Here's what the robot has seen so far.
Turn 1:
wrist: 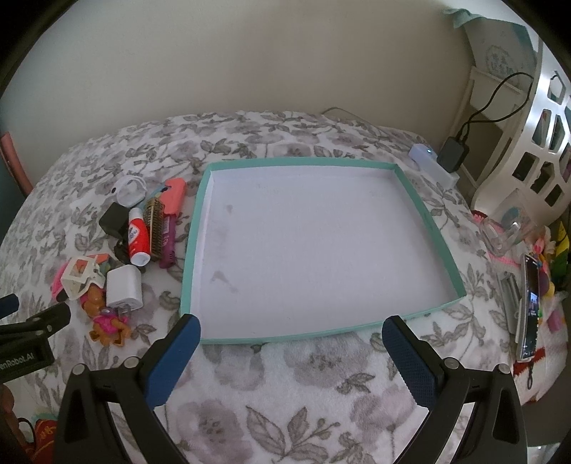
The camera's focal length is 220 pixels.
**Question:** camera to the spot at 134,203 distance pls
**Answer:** 26.2 cm

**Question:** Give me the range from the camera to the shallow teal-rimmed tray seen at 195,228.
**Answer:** 22.0 cm

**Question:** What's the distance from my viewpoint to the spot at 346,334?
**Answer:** 19.2 cm

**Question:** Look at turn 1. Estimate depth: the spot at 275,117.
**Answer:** 42.9 cm

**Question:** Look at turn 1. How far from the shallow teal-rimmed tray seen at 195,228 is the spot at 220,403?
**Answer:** 17.5 cm

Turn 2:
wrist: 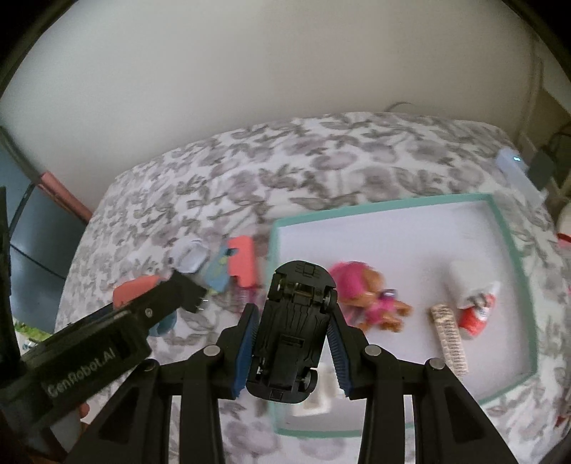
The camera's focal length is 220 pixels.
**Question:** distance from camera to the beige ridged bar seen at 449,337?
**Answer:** 15.4 cm

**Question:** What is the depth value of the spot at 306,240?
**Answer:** 26.3 cm

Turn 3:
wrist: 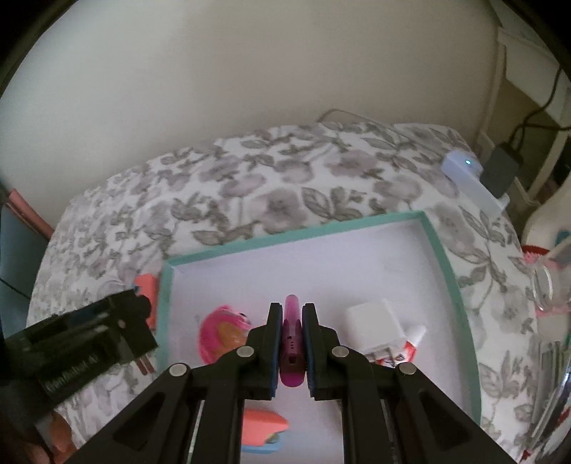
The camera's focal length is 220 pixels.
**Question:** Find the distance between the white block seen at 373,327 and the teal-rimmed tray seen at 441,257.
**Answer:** 10.2 cm

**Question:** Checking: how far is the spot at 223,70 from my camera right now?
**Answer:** 29.2 cm

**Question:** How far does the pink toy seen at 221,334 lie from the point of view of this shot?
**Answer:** 14.6 cm

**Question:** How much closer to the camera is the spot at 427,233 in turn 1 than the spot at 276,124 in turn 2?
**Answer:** 16.1 cm

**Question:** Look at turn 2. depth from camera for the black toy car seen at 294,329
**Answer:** 10.0 cm

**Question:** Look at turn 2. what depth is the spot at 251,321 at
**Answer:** 10.0 cm

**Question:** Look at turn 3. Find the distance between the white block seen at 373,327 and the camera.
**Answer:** 14.9 cm

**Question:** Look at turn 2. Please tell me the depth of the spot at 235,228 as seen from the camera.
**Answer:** 30.9 cm

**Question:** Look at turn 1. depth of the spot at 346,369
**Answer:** 17.3 cm

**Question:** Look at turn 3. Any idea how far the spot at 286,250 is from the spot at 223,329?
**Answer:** 10.9 cm

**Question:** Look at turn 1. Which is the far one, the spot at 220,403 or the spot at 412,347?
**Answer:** the spot at 220,403

